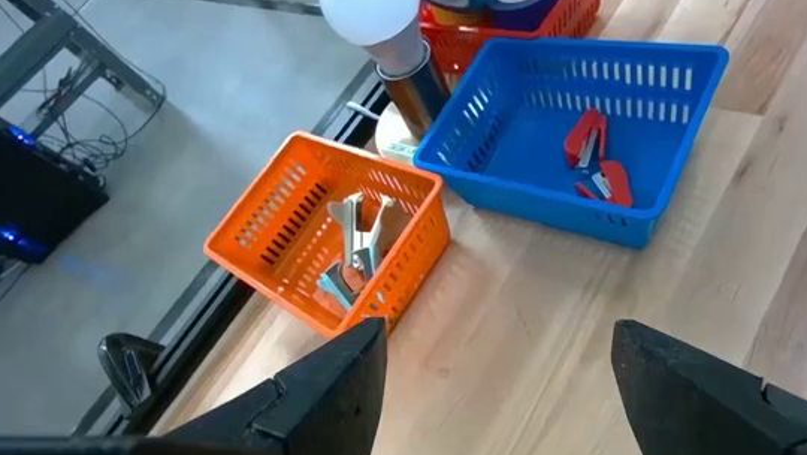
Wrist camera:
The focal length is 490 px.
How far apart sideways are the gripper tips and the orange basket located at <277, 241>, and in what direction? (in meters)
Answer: Left 0.152 meters.
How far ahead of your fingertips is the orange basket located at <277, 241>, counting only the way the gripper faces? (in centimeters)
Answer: 26.3 centimeters.
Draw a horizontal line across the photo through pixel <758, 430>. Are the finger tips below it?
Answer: No.
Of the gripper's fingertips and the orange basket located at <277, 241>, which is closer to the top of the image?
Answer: The orange basket located at <277, 241>.
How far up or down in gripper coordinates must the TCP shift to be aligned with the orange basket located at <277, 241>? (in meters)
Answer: Down 0.055 meters.
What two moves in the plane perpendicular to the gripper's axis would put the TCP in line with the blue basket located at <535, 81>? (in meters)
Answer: Right 0.043 meters, up 0.062 meters.
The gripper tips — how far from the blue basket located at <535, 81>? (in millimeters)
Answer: 277 millimeters.
